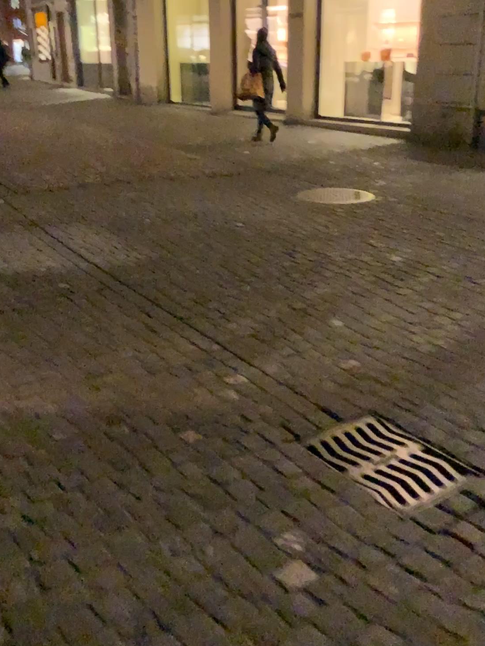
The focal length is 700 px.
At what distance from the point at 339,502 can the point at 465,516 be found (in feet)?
1.21

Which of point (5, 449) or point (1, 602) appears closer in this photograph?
point (1, 602)

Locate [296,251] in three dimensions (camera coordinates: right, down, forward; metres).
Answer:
(0.35, -0.47, 4.55)

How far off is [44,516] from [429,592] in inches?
42.8

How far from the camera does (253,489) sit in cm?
220

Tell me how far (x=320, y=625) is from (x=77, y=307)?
2384 millimetres

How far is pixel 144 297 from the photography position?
382cm

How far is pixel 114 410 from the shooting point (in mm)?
2655

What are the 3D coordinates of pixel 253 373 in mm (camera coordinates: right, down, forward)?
(47, 216, 2982)

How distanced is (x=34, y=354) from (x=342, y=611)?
75.2 inches

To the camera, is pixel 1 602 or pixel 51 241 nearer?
pixel 1 602

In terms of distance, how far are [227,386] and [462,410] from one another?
0.92 meters

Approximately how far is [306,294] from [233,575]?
2206 mm

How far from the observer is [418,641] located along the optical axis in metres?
1.63

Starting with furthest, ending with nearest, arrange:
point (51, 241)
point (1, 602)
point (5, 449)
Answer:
point (51, 241), point (5, 449), point (1, 602)

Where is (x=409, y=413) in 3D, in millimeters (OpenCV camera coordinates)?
(634, 344, 2675)

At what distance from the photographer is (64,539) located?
1.95m

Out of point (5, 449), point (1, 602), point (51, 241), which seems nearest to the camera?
point (1, 602)

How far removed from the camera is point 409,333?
11.0 ft

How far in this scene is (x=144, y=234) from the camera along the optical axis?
16.3ft

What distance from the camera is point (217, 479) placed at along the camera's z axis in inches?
88.2

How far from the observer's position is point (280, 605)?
1.74 meters
